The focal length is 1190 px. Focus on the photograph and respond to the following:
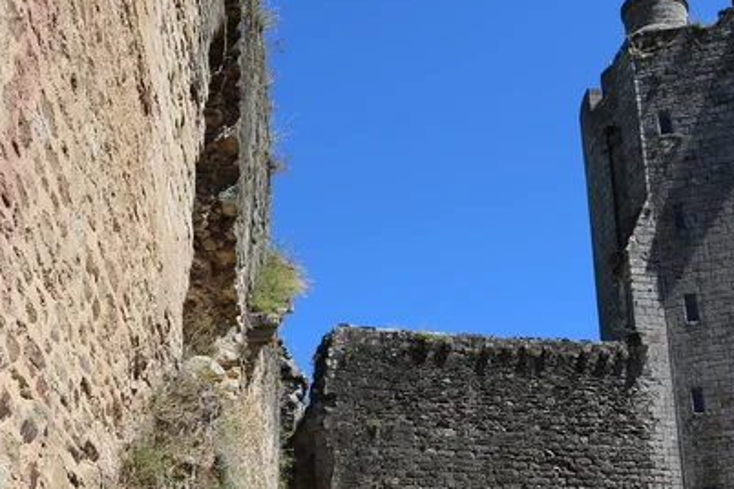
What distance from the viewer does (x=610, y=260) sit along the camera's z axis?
20.4 meters

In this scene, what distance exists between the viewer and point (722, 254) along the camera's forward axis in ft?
62.3

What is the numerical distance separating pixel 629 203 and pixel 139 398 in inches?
640

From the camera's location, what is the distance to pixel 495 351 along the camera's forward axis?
18.5 m

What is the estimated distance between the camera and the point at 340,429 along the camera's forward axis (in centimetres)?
1746

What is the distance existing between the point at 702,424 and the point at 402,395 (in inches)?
184

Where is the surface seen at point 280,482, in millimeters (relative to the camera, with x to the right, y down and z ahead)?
(-1071, 2954, 14859)

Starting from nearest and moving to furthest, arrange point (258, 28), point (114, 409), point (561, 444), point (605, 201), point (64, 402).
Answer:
1. point (64, 402)
2. point (114, 409)
3. point (258, 28)
4. point (561, 444)
5. point (605, 201)

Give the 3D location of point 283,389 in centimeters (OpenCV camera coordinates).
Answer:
(-136, 238, 1961)

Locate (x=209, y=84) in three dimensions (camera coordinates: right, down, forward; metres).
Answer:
(-0.97, -0.98, 7.34)

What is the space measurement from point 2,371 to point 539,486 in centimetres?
1536

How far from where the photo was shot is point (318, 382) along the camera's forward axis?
58.6 ft

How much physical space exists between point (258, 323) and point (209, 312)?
131cm

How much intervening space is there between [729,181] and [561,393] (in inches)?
180

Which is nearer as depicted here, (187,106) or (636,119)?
(187,106)

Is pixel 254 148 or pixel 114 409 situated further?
pixel 254 148

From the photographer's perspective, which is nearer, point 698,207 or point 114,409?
point 114,409

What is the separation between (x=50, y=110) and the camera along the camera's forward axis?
11.9 ft

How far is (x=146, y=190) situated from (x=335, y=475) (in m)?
12.5

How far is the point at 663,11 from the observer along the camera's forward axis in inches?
893

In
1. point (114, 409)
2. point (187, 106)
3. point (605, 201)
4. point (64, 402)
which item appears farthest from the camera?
point (605, 201)

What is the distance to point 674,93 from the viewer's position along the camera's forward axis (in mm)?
20311

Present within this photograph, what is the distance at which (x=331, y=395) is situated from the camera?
17.7 meters
